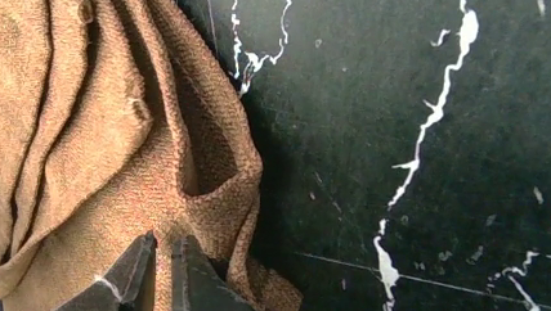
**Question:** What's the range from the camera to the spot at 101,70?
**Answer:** Approximately 14.9 cm.

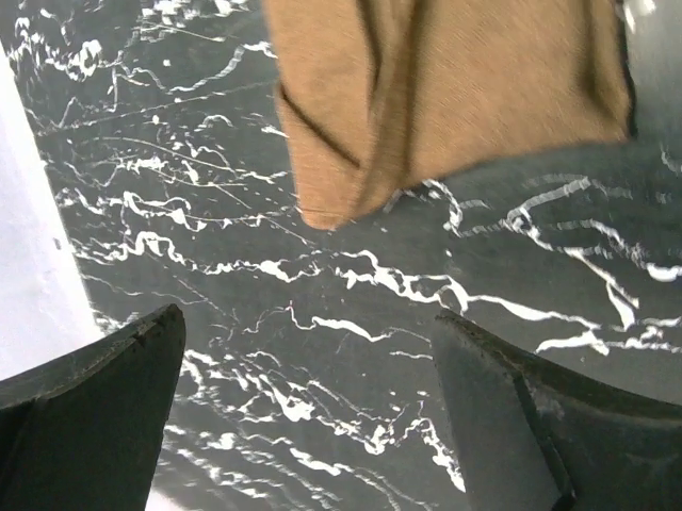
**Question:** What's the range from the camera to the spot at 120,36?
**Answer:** Approximately 34.7 cm.

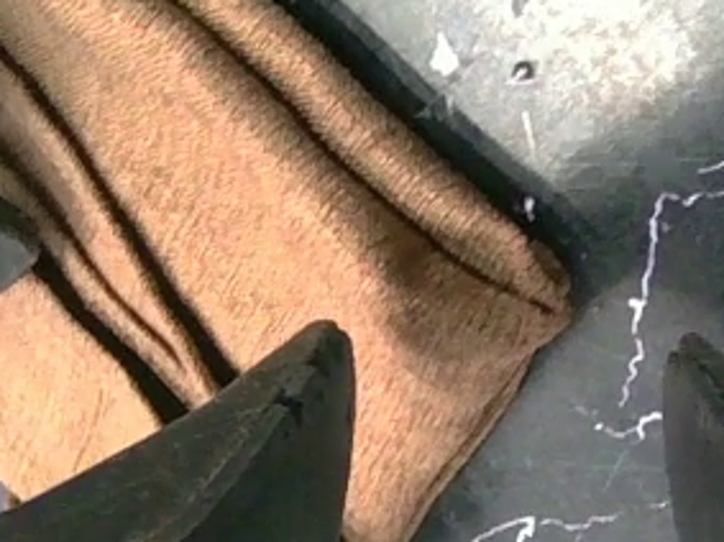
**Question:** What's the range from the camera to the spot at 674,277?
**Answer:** Approximately 15.3 cm.

